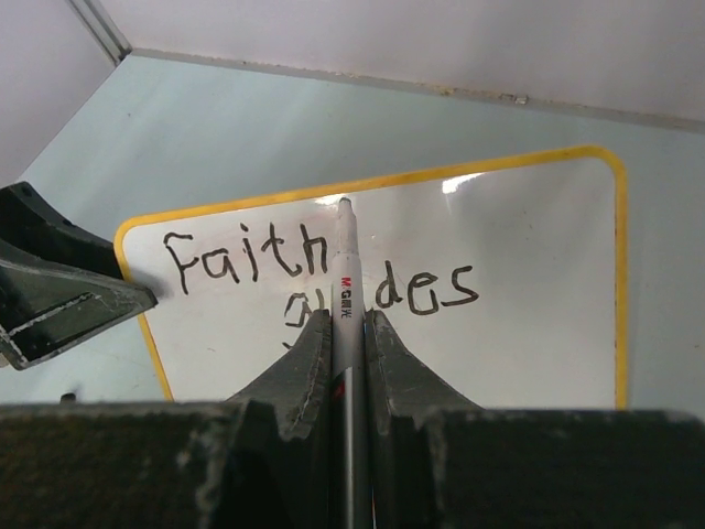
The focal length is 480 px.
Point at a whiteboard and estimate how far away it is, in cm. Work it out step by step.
Position in the image: (494, 234)
Edge pixels: (127, 277), (625, 277)
Size in the image = 625 - 127 = 498 px
Physical size ≈ 29.6 cm
Distance from the camera = focal length * physical size / size in the image = 480 * 29.6 / 498 = 28.5 cm
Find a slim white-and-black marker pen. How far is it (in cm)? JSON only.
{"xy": [350, 500], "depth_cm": 8.7}
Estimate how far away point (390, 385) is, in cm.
8.7
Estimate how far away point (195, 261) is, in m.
0.291
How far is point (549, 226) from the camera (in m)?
0.255
